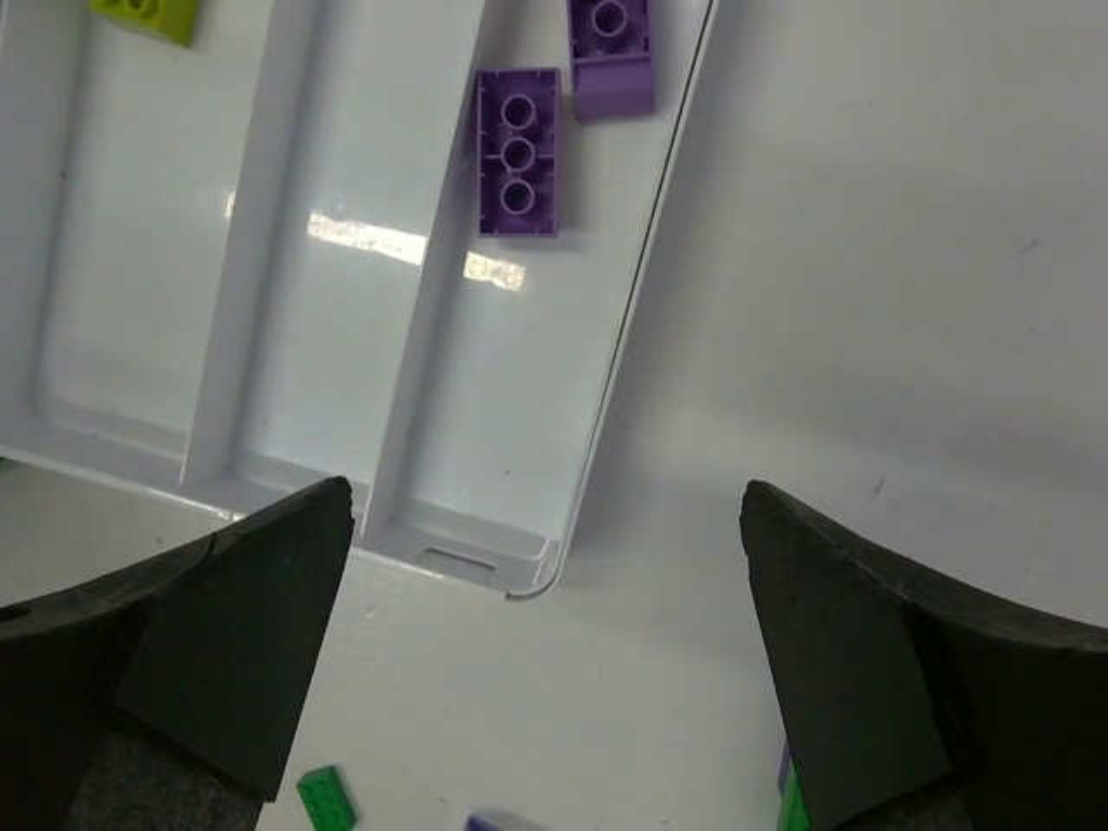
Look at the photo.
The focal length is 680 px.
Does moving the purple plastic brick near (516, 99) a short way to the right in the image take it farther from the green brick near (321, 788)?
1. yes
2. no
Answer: 1
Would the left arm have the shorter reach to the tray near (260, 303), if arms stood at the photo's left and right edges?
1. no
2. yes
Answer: 2
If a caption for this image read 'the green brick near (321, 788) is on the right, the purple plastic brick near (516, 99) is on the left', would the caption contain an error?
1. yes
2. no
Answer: 1
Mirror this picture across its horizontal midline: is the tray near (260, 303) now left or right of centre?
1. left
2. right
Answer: 1
